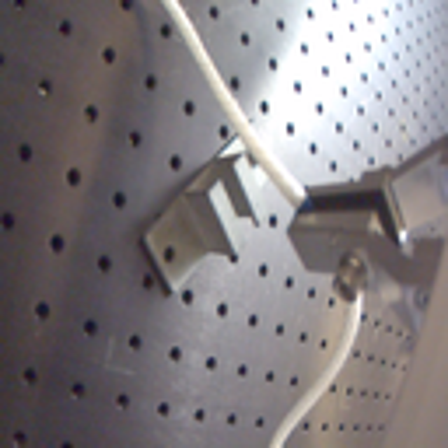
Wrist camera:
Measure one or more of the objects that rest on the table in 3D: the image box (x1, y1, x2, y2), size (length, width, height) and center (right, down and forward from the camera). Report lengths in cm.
1. silver metal bracket: [144, 140, 266, 290], [7.6, 3.5, 2.9], [-0.3, -0.4, 19.4] cm

